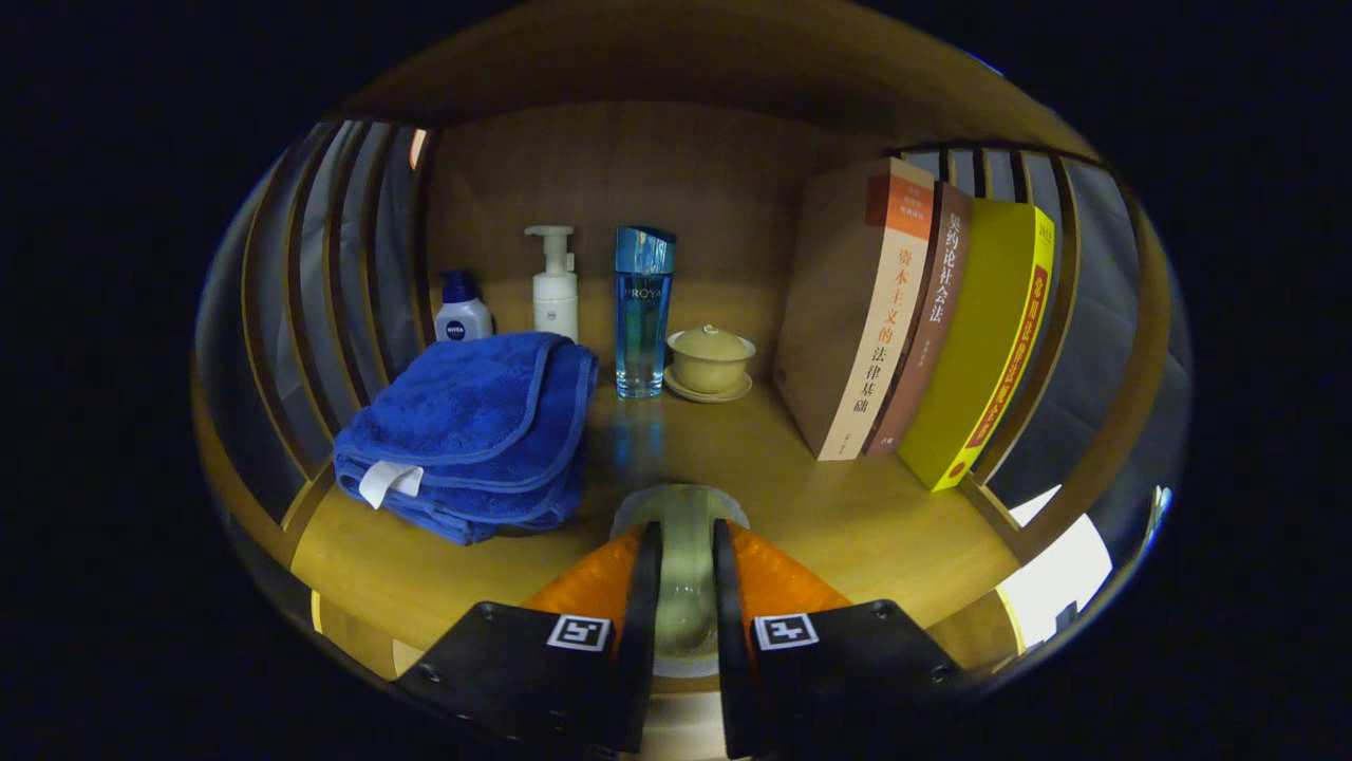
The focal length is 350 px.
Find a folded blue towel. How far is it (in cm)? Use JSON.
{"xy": [471, 433], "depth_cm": 16.9}
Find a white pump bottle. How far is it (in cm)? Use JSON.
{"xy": [555, 285], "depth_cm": 30.2}
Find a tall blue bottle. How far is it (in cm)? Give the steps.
Location: (644, 312)
Edges: (615, 312), (668, 312)
Apparent span = 668 - 615 = 53 px
Real span: about 5.0 cm
Depth = focal length * real span / apparent span = 350 * 5.0 / 53 = 33.0 cm
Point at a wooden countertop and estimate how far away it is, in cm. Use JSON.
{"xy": [845, 517], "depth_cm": 21.6}
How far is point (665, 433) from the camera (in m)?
0.302
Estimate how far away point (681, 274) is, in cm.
35.3
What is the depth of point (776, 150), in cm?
28.2
